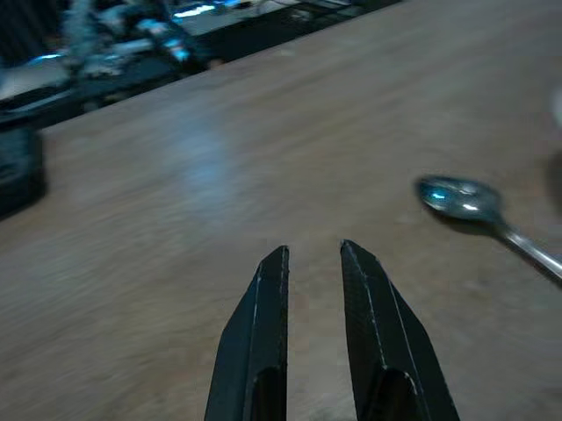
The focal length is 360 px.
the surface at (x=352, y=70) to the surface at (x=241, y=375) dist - 36.8 cm
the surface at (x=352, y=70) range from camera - 37.7 cm
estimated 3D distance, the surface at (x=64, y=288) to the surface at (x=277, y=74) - 29.5 cm
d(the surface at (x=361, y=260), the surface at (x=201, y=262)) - 14.6 cm
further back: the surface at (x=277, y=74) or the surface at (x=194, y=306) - the surface at (x=277, y=74)
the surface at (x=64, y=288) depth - 21.7 cm
